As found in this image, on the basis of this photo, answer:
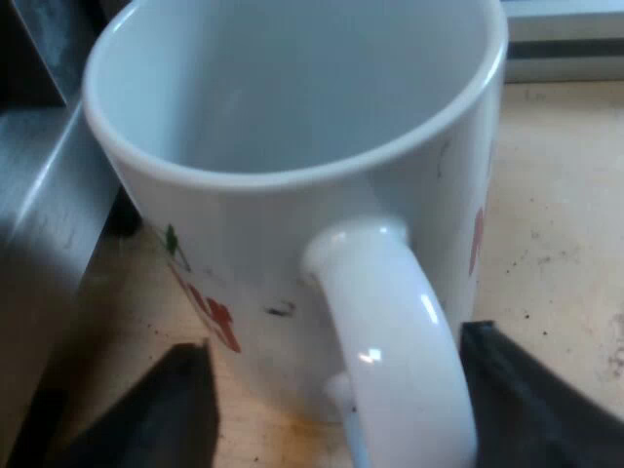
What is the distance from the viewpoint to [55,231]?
16.9cm

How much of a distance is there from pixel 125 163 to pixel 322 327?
50 mm

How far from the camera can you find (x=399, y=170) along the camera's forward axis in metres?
0.096

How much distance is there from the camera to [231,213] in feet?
0.326

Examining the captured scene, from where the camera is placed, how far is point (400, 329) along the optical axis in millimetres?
89

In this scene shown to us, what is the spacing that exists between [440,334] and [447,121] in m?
0.035

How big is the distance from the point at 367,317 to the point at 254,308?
0.122 ft

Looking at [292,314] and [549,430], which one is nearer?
[549,430]

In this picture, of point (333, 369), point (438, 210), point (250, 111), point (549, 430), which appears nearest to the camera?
point (549, 430)

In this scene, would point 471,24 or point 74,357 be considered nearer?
point 471,24

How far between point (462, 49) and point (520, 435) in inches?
3.14

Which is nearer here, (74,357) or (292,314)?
(292,314)

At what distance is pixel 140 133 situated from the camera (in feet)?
0.445

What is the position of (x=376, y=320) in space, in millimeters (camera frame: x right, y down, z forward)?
(8, 11, 90)

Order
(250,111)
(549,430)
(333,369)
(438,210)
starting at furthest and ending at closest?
1. (250,111)
2. (333,369)
3. (438,210)
4. (549,430)

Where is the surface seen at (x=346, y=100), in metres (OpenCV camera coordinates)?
(0.007, -0.040, 0.166)

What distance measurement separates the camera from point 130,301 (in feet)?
0.653

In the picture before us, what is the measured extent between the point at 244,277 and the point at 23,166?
91mm

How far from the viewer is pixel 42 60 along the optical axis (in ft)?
0.558

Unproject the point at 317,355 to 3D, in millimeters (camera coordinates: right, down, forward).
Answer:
(-1, 25, 132)

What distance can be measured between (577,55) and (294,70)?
0.128 meters

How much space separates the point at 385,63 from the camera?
151mm

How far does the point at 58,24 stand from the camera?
0.175 meters
